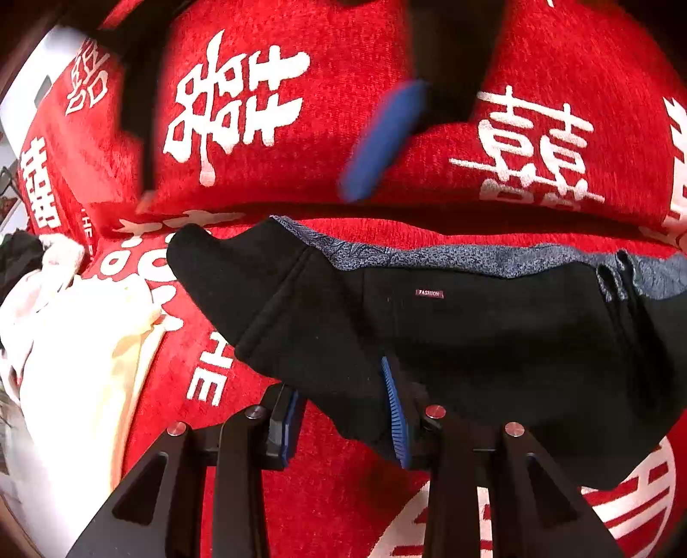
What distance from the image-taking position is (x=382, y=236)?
0.268 meters

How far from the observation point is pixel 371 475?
13.6 cm

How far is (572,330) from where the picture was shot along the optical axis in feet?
0.470

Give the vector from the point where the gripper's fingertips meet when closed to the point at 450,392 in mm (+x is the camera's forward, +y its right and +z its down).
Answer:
(18, 66, 28)

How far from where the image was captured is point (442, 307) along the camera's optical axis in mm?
182

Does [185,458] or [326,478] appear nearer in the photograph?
[185,458]

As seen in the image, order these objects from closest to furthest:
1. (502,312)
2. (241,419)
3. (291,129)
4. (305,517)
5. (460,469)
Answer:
1. (460,469)
2. (241,419)
3. (305,517)
4. (502,312)
5. (291,129)

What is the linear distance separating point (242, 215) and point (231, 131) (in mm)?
125

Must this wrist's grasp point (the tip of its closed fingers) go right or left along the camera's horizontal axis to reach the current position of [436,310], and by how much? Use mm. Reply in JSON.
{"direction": "right", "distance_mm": 65}

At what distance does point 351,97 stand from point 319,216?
0.465 feet

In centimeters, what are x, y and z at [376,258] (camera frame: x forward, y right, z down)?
(20.3, 2.4, -2.6)

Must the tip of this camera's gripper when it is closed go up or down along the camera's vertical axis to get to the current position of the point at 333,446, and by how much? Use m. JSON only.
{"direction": "down", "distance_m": 0.064}

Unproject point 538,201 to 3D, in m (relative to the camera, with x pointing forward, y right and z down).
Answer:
(0.212, 0.202, -0.095)

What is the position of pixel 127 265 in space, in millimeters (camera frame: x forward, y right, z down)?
(320, -354, -43)

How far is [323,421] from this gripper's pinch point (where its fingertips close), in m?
0.062

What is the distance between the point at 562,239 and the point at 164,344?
44.3cm

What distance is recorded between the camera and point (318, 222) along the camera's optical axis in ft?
0.945

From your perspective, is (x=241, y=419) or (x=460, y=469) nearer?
(x=460, y=469)

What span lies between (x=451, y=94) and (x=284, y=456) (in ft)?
0.455

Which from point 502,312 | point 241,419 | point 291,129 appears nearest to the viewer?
point 241,419

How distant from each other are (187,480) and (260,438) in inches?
1.09

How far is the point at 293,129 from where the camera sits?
0.216 m

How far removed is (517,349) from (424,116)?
0.515ft

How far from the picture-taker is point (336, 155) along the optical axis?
22.7 cm

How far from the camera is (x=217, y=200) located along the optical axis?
0.290 m

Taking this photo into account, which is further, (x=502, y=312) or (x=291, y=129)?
(x=291, y=129)

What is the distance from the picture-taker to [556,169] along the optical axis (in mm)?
186
